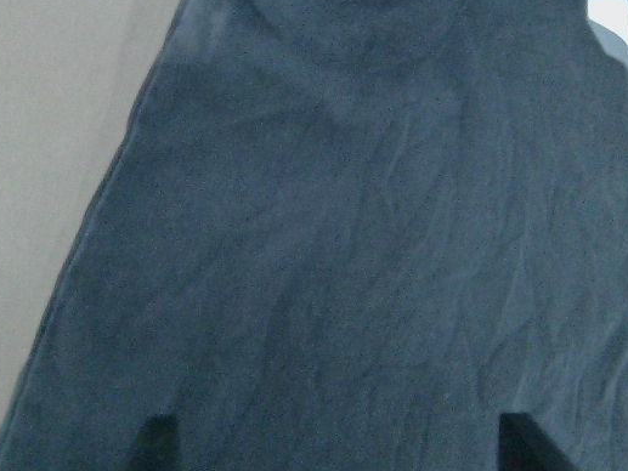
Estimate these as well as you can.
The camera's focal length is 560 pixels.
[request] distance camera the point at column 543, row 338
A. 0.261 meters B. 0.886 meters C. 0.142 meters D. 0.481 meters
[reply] A.
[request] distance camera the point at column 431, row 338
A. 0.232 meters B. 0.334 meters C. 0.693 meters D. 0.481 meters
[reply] A.
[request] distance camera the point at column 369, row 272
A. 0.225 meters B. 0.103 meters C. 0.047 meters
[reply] A.
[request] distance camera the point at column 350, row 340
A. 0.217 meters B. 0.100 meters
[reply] A.
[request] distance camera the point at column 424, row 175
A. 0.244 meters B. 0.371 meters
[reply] A.
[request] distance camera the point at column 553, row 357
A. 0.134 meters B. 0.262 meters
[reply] B.
